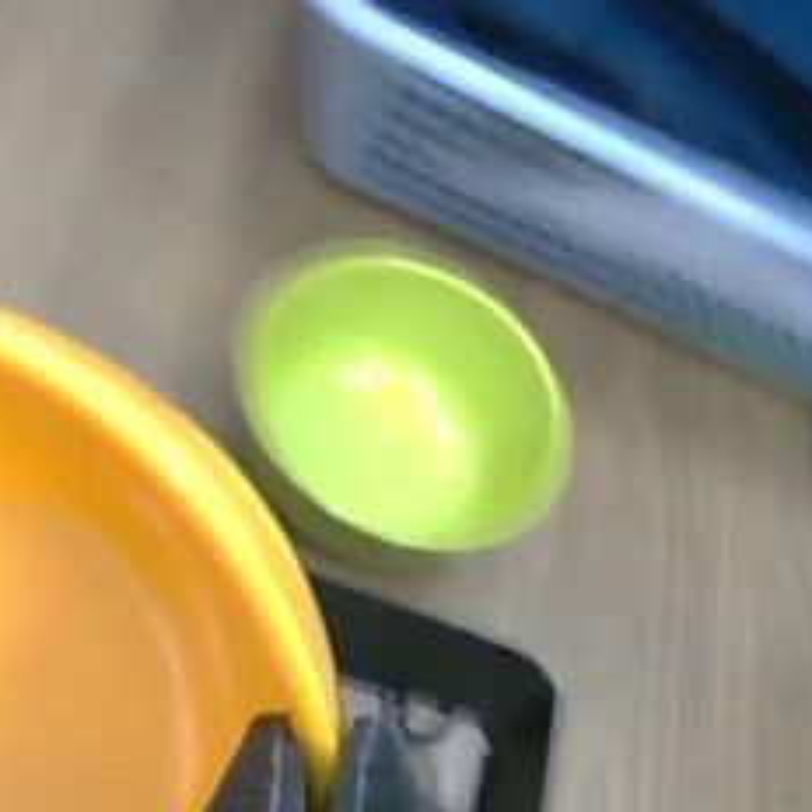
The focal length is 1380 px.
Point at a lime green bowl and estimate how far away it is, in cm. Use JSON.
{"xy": [400, 400], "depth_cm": 50.9}
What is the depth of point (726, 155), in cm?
49.6
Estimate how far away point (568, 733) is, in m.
0.486
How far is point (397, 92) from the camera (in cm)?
47.8
